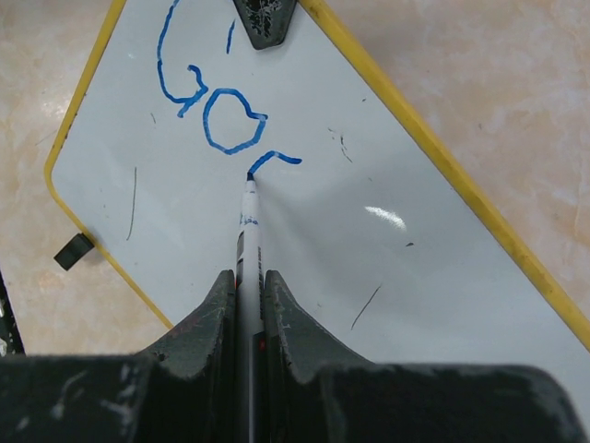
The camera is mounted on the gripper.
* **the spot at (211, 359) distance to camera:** 7 centimeters.
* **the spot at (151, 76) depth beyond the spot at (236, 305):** 7 centimeters.
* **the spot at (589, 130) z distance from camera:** 36 centimeters.
